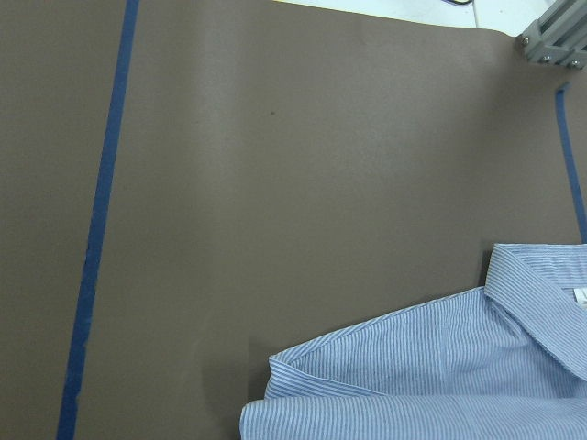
### Which one is less deep in the scene, the spot at pixel <279, 164> or the spot at pixel <186, 337>?
The spot at pixel <186, 337>.

### Which one is less deep in the scene, the spot at pixel <561, 52> or the spot at pixel <256, 114>?
The spot at pixel <256, 114>.

### Which one is less deep in the scene, the spot at pixel <303, 193> or the spot at pixel <81, 395>?
The spot at pixel <81, 395>.

### i need the depth for the spot at pixel <68, 340>
0.268 m.

### In three-dimensional space, how far apart are the spot at pixel <68, 340> and the spot at pixel <186, 337>?
0.073 m.

### Q: distance between the spot at pixel <561, 52> and the spot at pixel <81, 395>?
0.487 m.

